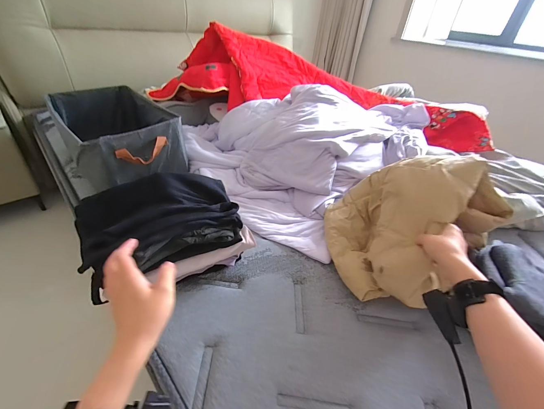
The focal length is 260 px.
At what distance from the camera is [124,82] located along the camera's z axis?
1509mm

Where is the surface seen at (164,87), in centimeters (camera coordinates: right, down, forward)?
(-51.1, -55.4, 124.4)

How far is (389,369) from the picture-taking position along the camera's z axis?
1.535ft

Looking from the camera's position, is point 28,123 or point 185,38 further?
point 185,38

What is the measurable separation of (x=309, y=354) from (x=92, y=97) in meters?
1.18

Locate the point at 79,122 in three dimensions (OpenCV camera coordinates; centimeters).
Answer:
(-75.0, -32.0, 102.2)

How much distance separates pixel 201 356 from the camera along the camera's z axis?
1.516ft

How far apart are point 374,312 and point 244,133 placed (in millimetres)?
735

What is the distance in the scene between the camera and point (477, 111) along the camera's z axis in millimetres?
1233

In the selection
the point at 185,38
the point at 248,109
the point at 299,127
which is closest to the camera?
the point at 299,127

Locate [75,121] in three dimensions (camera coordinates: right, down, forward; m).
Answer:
(-0.756, -0.319, 1.009)

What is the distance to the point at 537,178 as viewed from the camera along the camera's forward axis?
41.22 inches

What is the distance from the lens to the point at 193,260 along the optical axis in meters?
0.52

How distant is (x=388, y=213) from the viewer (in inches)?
22.84

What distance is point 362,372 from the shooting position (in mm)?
460

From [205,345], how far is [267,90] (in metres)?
0.97

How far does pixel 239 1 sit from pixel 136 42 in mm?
832

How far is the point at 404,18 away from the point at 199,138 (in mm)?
2256

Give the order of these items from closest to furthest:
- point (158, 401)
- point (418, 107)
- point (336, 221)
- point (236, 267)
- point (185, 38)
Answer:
point (158, 401)
point (236, 267)
point (336, 221)
point (418, 107)
point (185, 38)

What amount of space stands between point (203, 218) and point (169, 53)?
1545mm

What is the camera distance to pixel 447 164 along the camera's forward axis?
0.53 metres

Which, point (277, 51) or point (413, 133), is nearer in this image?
point (413, 133)

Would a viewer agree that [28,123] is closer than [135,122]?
No
